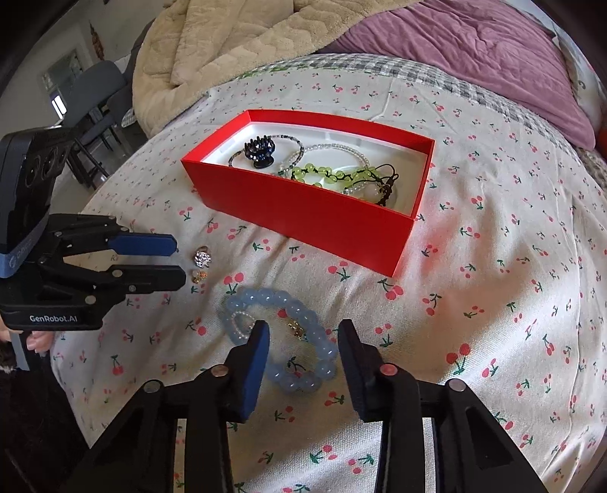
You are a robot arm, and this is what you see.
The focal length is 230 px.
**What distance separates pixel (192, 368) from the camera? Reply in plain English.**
I'd estimate 12.6 cm.

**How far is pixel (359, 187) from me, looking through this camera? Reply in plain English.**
About 13.9 cm.

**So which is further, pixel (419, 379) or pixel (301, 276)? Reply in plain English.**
Pixel (301, 276), by depth.

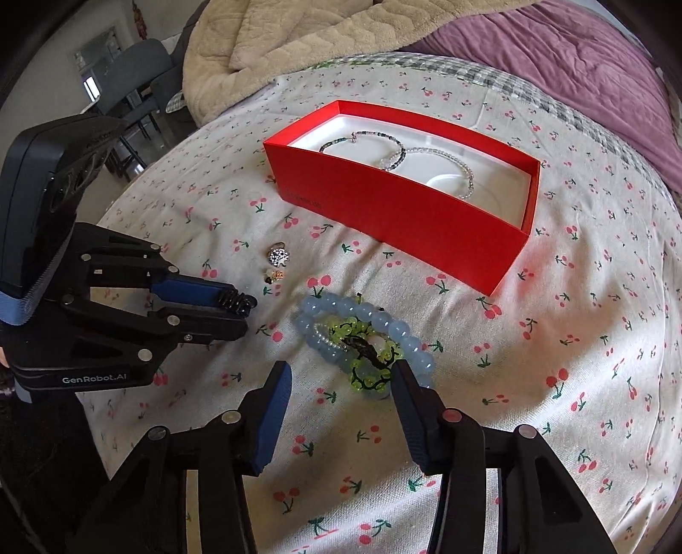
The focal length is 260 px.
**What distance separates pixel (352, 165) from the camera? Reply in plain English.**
I'd estimate 13.2 cm.

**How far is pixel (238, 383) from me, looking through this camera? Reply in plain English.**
About 13.2 cm.

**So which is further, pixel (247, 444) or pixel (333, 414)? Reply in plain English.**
Pixel (333, 414), by depth.

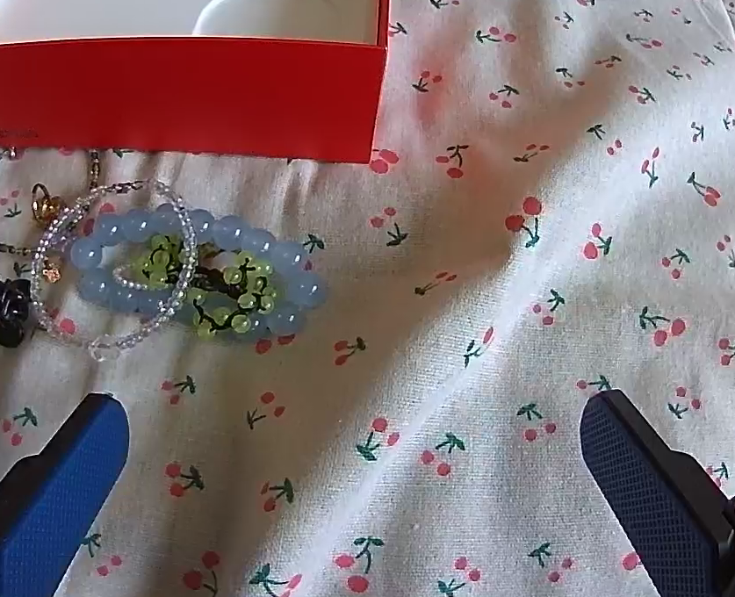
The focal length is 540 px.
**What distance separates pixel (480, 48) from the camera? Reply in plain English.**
I'd estimate 21.2 cm.

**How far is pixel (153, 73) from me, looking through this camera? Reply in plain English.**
About 14.7 cm.

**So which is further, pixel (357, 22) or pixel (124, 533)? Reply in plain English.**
Pixel (357, 22), by depth.

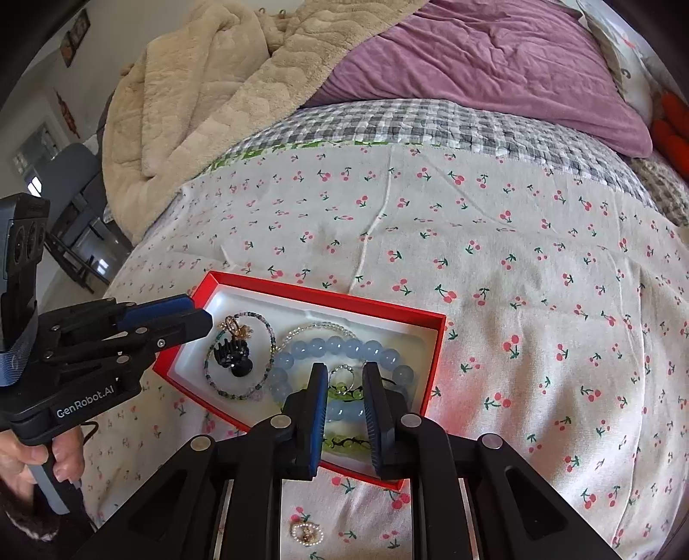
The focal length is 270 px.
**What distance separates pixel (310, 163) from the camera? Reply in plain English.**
I'd estimate 30.1 cm.

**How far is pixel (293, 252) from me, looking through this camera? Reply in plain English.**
About 25.3 cm.

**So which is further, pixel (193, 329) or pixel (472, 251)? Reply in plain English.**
Pixel (472, 251), by depth.

